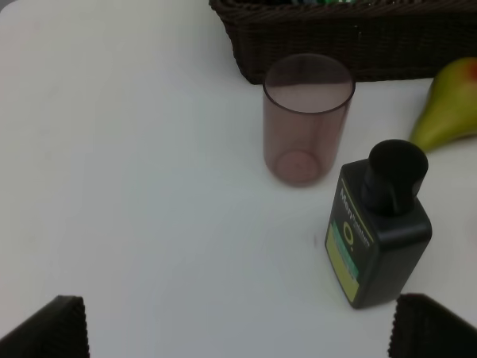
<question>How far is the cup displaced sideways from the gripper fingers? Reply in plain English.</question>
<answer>5.2 centimeters right, approximately.</answer>
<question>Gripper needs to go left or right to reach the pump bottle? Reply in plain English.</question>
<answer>Hmm, right.</answer>
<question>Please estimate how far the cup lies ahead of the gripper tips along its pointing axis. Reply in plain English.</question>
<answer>22.6 centimeters along the approach axis.</answer>
